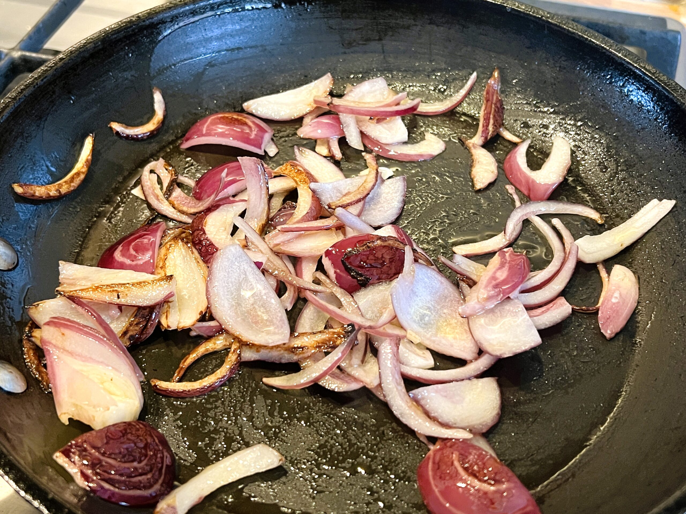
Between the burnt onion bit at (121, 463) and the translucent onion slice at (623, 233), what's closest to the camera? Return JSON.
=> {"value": "burnt onion bit"}
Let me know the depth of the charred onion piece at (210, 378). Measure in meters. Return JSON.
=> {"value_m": 0.248}
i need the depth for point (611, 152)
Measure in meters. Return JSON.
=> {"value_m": 0.315}
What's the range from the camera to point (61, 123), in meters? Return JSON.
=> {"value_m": 0.301}
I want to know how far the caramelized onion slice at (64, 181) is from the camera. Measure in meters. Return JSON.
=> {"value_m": 0.292}
